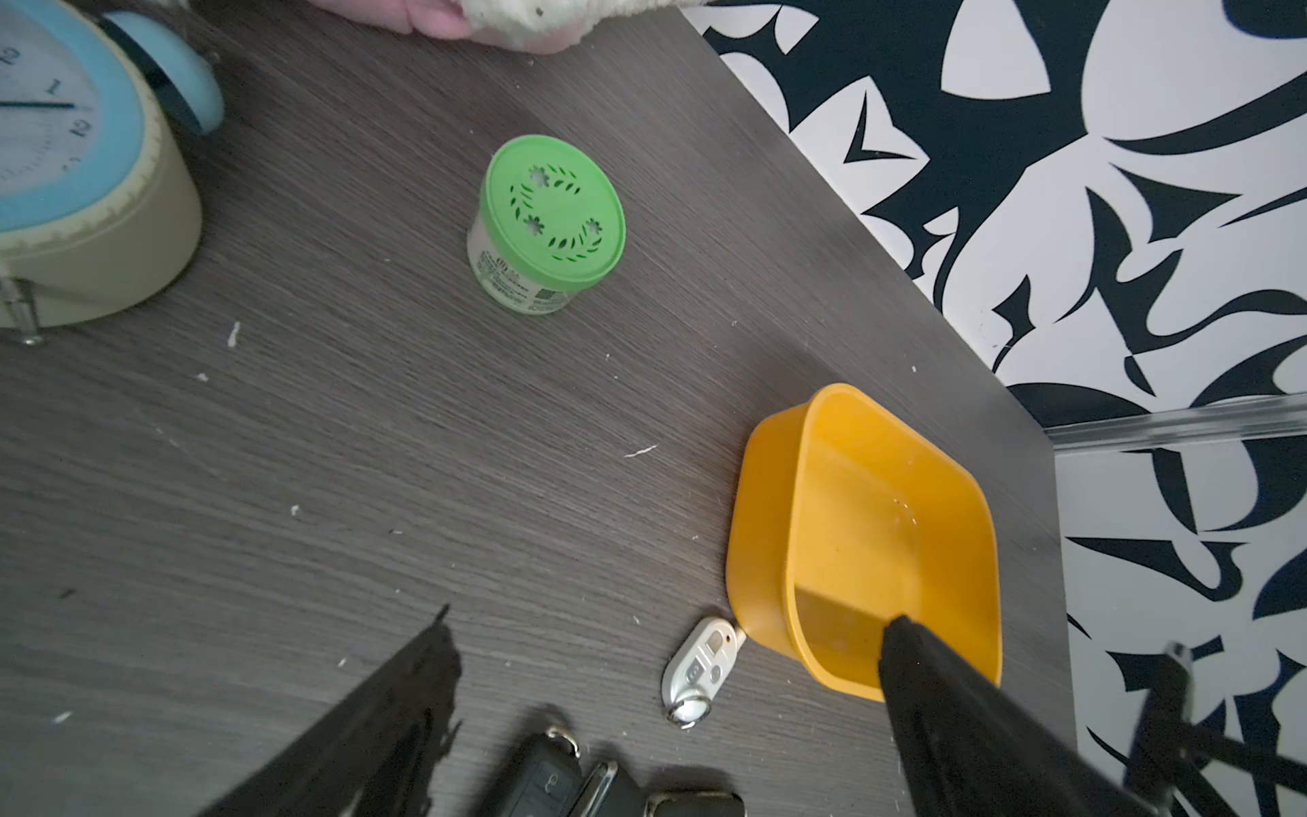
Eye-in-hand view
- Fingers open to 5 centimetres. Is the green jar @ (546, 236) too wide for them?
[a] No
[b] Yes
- b
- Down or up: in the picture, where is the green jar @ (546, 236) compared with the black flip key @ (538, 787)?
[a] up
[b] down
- a
